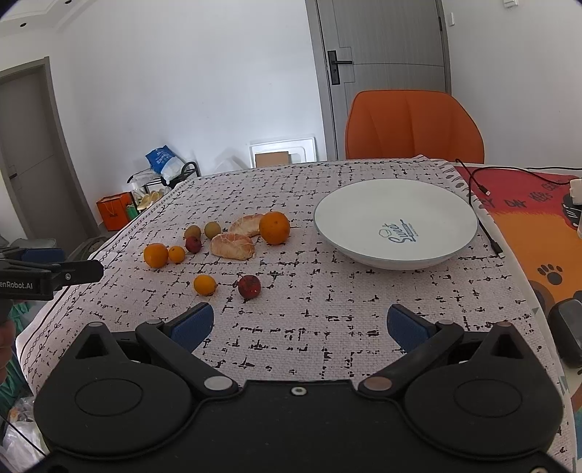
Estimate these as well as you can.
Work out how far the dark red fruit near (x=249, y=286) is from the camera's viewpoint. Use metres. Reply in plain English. The camera sees the dark red fruit near (x=249, y=286) at a depth of 0.270 m.
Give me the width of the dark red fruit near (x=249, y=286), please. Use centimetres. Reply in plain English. Edge to edge, the dark red fruit near (x=249, y=286) spans 2.5 cm.
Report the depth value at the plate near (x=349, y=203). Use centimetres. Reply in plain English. From the viewpoint of this photo, the plate near (x=349, y=203) is 37.5 cm away.
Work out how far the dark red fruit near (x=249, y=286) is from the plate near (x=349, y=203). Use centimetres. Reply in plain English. The dark red fruit near (x=249, y=286) and the plate near (x=349, y=203) sit about 18.8 cm from each other.
